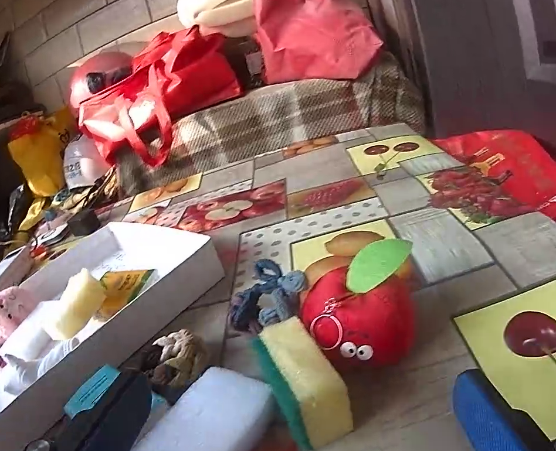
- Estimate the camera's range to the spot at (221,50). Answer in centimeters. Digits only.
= 81.4
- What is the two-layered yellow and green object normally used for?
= Scrubbing dishes or surfaces
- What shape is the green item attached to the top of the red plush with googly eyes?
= Leaf-shaped
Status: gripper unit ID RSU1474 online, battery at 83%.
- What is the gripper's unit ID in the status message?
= The gripper's unit ID is RSU1474.
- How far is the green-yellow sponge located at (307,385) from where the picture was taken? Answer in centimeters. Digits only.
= 14.8
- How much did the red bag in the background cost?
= Can't tell from the photo
